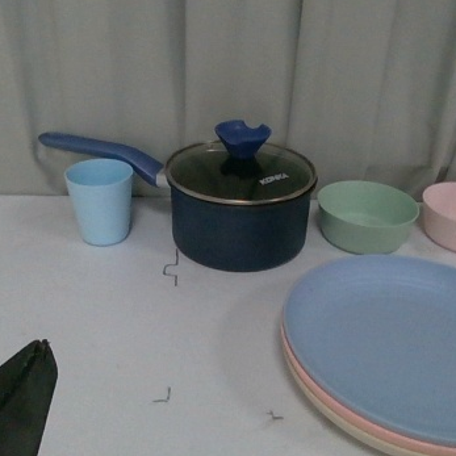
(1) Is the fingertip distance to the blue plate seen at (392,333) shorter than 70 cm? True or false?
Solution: true
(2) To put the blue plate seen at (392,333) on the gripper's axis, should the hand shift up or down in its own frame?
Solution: down
